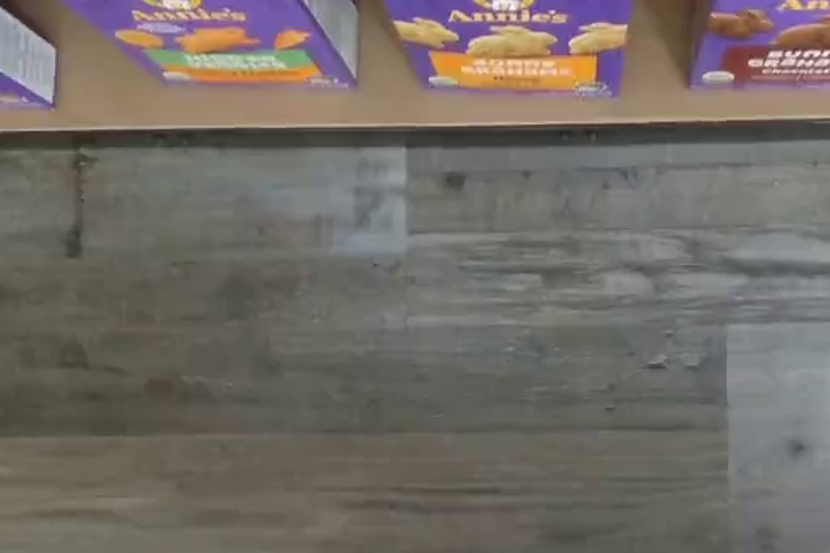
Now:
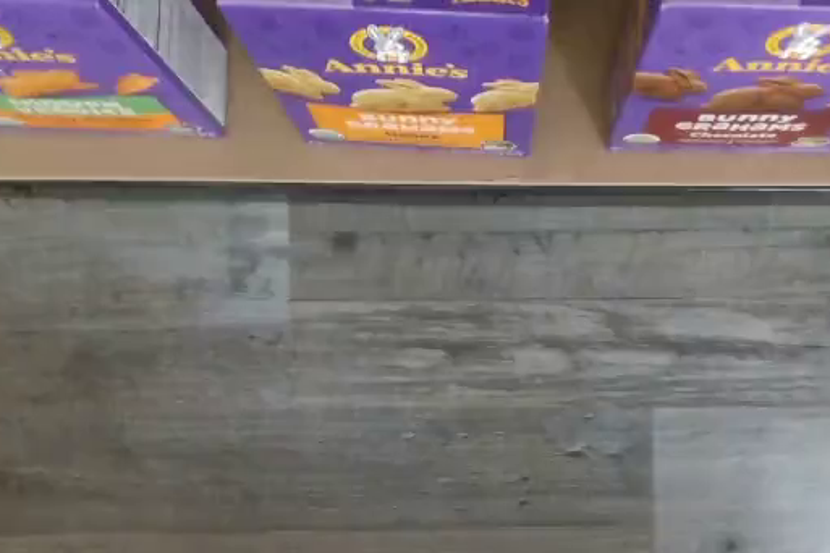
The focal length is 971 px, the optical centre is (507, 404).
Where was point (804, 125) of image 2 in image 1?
out of view
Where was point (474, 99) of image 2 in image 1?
[571, 42]
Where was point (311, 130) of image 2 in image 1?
[431, 77]
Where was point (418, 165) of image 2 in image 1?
[520, 108]
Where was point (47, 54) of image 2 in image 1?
[224, 13]
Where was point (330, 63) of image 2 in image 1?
[453, 14]
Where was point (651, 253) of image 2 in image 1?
[727, 185]
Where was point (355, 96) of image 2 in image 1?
[471, 43]
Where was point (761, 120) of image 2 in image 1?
[823, 56]
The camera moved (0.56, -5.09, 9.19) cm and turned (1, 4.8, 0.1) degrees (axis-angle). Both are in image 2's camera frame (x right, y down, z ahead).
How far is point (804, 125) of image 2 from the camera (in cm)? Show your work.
In image 1: out of view, so can't triangulate
Depth ≈ 54.7 cm
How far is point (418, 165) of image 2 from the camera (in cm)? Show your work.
In image 1: (520, 108)
Lens distortion: small
Without the rotation = (520, 108) rotated by (-1, -4.8, -0.1) degrees = (438, 126)
Disparity in y = 126 − 165 = -39 px
Pixels from centre = 126 − 404 = -278 px
Depth = (focal length × move down − pixels from centre × move ahead) ÷ disparity = (971 × (-5.09) − (-278) × 9.19) ÷ (-39) = (-4942.39 − (-2554.82)) ÷ (-39) = -2387.57 ÷ (-39) = 61.2 cm
